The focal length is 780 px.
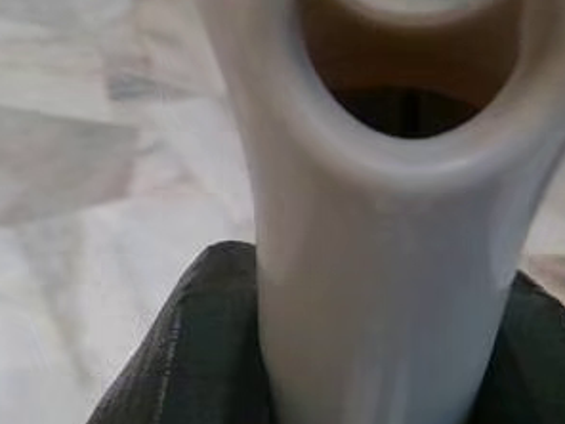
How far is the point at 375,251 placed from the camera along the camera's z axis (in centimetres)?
5.7

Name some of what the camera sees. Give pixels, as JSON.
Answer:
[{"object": "wooden broom handle", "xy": [369, 169]}]

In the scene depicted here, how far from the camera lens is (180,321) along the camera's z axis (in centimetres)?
7.1

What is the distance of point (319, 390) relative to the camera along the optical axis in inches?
2.59

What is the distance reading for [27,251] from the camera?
3.585ft

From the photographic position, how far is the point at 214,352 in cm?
6.7

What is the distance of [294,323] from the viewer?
6.3 cm

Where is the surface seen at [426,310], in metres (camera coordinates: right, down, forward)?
(0.011, 0.008, 0.059)

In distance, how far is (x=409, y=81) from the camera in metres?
0.065

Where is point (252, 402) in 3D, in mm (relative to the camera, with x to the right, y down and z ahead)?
(-2, 16, 64)

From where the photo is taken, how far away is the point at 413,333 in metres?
0.060
